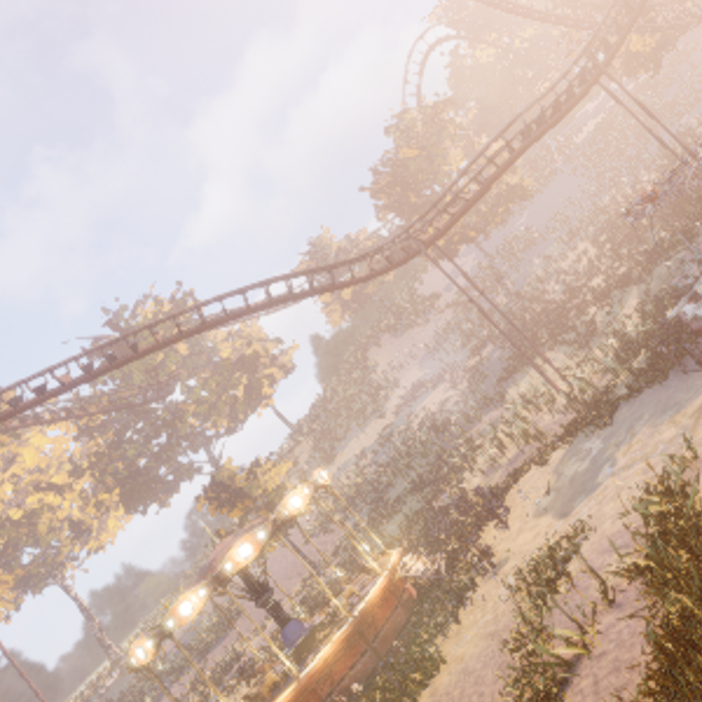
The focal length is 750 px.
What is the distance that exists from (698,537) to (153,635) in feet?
54.4

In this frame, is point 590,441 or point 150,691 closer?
point 590,441

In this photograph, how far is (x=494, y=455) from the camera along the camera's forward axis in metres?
32.8

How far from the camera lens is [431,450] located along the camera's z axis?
1593 inches

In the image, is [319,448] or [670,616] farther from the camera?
[319,448]

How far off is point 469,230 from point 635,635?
3898 centimetres

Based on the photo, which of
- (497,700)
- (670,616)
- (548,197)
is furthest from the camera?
(548,197)

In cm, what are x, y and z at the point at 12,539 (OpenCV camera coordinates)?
(-2273, 1217, 5926)

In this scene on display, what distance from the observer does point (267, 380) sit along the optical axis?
193 ft

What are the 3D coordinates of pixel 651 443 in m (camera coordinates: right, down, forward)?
(7.17, 2.12, 17.56)

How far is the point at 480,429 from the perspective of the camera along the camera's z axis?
38905 millimetres

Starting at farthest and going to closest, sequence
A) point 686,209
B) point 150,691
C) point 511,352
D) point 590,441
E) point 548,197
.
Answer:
point 548,197, point 150,691, point 511,352, point 686,209, point 590,441

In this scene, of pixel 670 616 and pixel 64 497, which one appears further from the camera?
pixel 64 497

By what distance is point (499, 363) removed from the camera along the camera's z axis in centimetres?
4606

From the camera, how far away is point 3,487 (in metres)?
59.8

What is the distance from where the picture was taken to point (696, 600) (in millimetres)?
10280

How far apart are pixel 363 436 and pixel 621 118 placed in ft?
137

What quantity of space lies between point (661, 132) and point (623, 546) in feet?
174

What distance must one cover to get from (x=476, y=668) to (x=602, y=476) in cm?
555

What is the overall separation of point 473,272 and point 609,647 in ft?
204

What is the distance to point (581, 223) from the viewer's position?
174 ft

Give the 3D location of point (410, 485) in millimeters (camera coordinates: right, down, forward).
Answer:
(3402, 6584, 40544)

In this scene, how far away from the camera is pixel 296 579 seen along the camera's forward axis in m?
46.2
